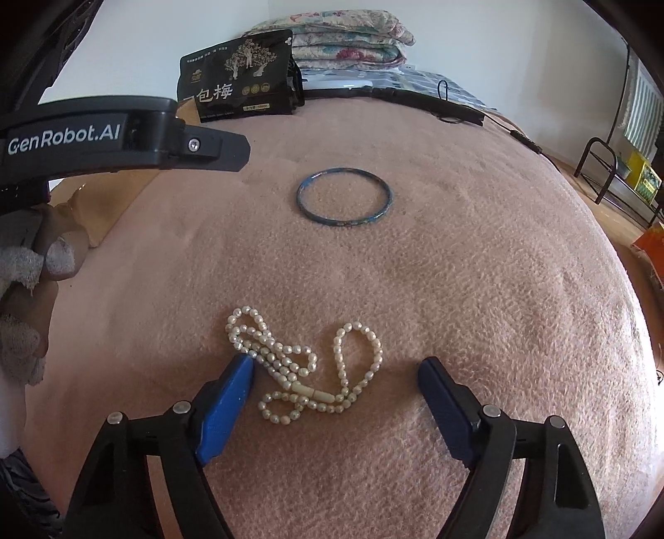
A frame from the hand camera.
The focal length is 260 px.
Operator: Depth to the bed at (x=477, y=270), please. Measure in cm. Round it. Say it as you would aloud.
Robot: fourteen centimetres
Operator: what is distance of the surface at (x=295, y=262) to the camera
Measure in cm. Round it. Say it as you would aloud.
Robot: fifteen centimetres
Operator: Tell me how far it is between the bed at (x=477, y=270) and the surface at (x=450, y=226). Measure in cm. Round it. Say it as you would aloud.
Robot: four centimetres
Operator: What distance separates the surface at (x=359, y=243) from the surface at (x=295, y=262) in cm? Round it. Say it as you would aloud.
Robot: four centimetres
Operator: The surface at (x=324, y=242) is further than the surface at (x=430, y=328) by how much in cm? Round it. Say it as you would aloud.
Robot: three centimetres
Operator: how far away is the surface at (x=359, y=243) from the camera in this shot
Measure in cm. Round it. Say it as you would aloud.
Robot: sixteen centimetres
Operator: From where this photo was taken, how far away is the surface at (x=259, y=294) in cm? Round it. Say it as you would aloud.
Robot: fourteen centimetres
